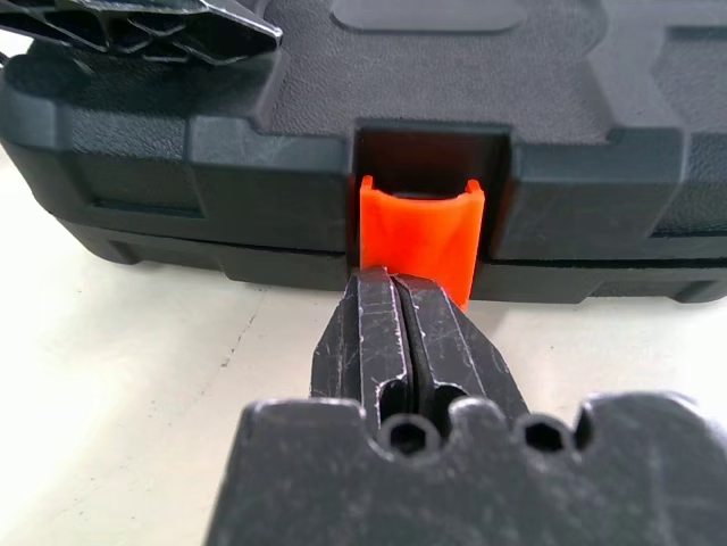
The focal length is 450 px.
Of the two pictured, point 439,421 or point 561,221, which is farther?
point 561,221

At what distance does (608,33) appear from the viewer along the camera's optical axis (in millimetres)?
128

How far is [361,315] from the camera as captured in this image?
75mm

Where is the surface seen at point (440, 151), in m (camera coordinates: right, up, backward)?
(0.019, 0.028, -0.106)

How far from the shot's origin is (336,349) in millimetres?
71

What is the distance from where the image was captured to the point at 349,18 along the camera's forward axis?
0.439ft

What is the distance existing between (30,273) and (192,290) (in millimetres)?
59

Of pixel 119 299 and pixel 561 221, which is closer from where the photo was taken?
pixel 561 221

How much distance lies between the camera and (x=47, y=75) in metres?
0.115

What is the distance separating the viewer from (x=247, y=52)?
0.396ft

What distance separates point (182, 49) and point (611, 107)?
109 mm

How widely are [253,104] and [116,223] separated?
54 millimetres

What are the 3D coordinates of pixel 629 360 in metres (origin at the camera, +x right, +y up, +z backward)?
(0.082, -0.027, -0.135)

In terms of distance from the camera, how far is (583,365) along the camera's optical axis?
133 mm

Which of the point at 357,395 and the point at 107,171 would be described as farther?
the point at 107,171

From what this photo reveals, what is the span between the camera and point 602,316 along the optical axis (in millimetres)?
143

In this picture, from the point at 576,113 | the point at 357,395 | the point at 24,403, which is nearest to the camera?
the point at 357,395

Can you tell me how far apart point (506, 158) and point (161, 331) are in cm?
11.2

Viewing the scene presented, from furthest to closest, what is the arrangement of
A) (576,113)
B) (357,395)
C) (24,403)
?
(24,403)
(576,113)
(357,395)

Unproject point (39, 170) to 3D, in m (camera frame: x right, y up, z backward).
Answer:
(-0.083, 0.026, -0.114)

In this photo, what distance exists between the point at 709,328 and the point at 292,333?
13.1 cm

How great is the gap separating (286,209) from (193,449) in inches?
2.73

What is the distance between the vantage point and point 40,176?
11.6cm
